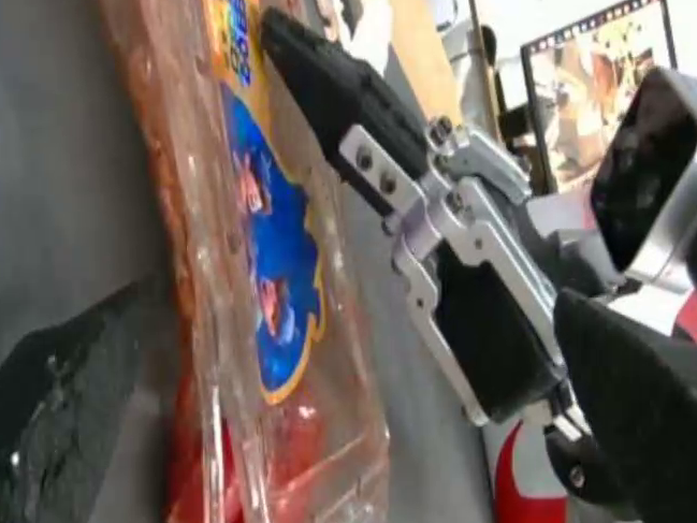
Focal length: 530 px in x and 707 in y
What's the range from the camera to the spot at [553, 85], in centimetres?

Approx. 146.4 cm

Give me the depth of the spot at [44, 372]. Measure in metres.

Approx. 0.084 m

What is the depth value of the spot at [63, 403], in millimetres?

Approx. 82 mm

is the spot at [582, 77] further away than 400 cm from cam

Nope

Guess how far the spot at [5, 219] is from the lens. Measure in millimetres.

Approx. 106 mm

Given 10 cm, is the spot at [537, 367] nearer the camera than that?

Nope

